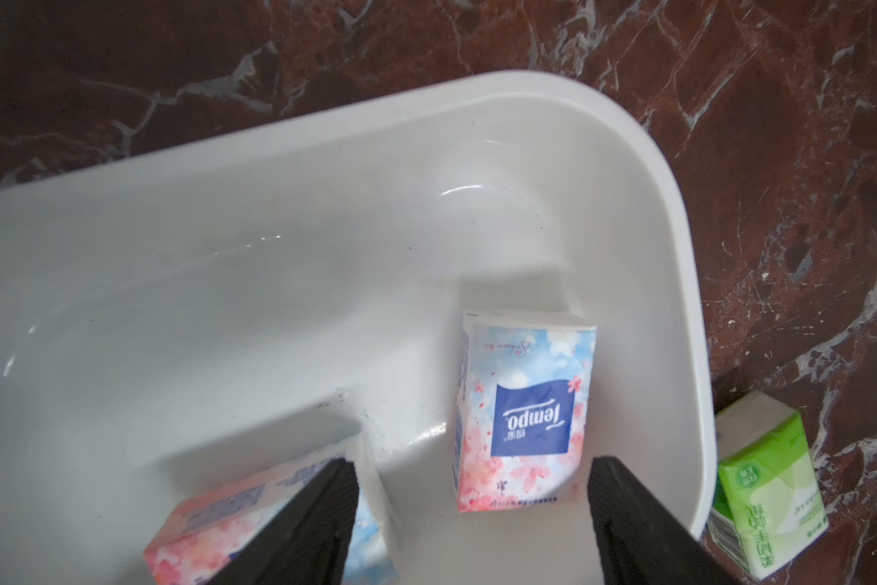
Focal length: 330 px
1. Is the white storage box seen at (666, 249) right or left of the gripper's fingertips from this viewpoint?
right
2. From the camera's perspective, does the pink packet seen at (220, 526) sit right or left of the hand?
left
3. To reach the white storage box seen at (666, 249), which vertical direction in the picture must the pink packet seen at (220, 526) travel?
up
